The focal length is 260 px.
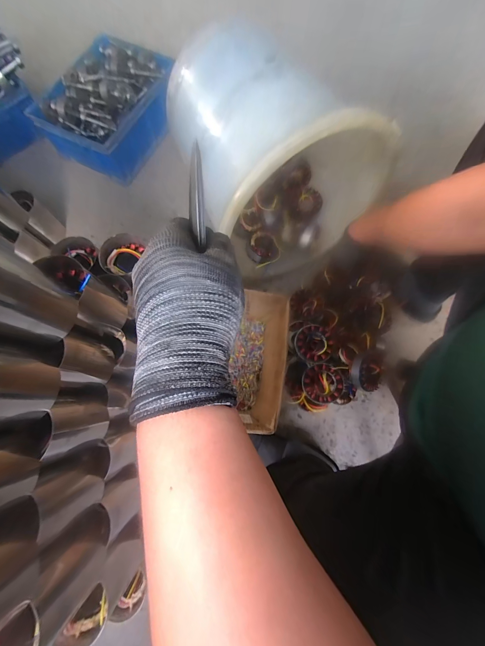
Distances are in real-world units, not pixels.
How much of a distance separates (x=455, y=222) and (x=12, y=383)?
53.5 cm

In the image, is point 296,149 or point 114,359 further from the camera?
point 114,359

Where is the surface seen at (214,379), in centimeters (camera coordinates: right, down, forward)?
(-1.4, 2.9, 13.2)

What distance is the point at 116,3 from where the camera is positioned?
109.8 centimetres

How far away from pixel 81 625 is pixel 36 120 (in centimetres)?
112.6

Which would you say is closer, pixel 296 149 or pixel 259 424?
pixel 296 149

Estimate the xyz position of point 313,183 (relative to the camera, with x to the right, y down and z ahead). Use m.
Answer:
(0.193, -0.378, 0.695)

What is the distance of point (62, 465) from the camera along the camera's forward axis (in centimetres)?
36.2

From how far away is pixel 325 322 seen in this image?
673 mm

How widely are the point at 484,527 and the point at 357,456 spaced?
0.483m

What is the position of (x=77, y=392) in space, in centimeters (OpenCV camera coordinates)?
(-24.5, 10.4, 38.0)

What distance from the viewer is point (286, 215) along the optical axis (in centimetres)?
71.1

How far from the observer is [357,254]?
683mm

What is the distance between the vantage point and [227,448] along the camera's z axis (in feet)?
0.400

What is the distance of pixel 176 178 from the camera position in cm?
83.8

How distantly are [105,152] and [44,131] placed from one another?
0.204 metres

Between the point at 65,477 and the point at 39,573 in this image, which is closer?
the point at 39,573

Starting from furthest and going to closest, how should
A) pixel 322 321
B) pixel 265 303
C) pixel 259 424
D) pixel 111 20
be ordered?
pixel 111 20 > pixel 322 321 > pixel 265 303 > pixel 259 424

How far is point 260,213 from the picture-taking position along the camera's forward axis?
703 mm

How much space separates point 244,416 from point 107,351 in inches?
13.24

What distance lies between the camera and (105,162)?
75.9cm

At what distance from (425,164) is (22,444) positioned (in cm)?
149.8

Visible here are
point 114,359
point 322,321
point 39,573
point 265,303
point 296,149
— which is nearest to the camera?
point 39,573
